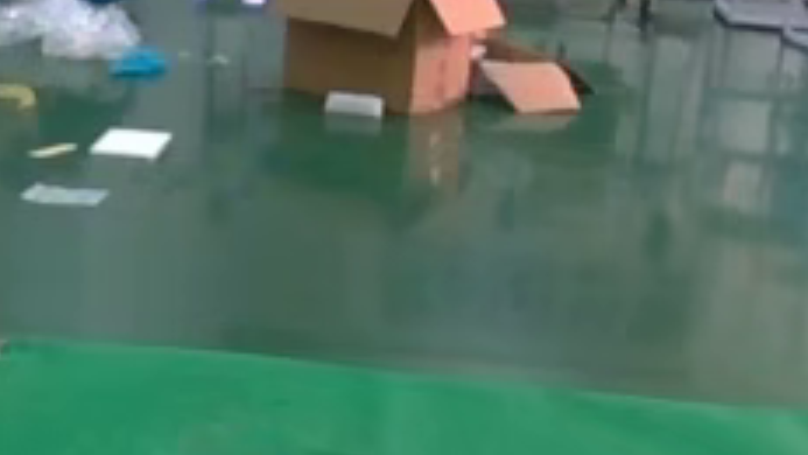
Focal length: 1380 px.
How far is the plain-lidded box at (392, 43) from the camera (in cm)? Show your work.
True size ≈ 55.1 cm
Opposite edges: (288, 34), (470, 50)
Apparent size = √((470 − 288)² + (50 − 34)²) = 183 px
Distance from the camera = focal length × true size ÷ apparent size = 1380 × 55.1 ÷ 183 = 415.5 cm
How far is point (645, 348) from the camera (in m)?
2.726
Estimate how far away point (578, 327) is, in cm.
281.1
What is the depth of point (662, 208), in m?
3.471
